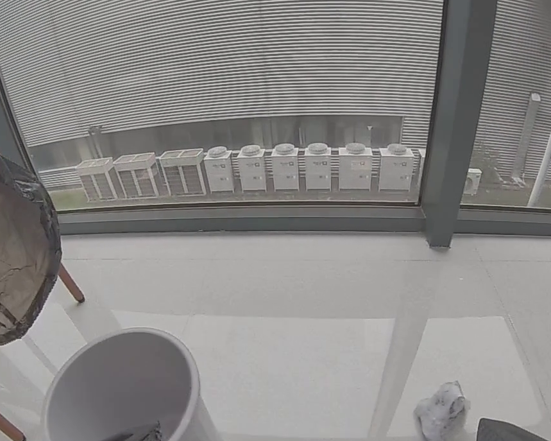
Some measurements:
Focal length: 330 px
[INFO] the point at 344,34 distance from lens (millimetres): 522
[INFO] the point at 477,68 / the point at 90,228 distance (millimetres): 823
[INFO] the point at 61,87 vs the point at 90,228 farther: point at 90,228
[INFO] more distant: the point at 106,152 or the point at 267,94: point at 106,152
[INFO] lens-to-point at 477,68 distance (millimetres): 422
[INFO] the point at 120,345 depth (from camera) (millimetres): 308
